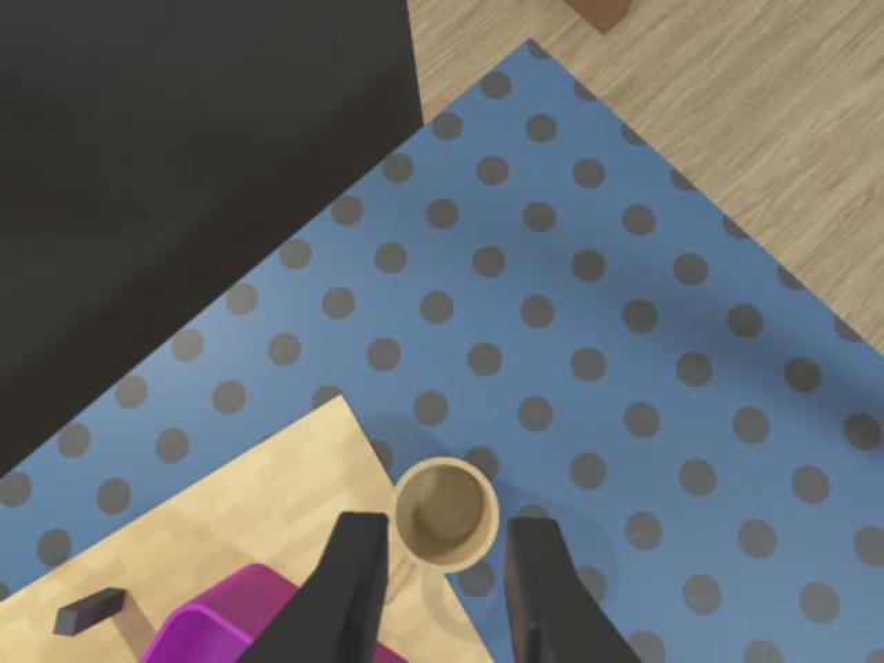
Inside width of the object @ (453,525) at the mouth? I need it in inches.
2.5 in

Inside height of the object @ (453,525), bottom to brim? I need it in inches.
2.1 in

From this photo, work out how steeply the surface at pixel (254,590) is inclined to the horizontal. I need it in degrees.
90 degrees

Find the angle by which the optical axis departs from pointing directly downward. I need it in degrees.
11 degrees

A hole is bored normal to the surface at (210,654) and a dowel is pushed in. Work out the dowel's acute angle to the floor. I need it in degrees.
90 degrees

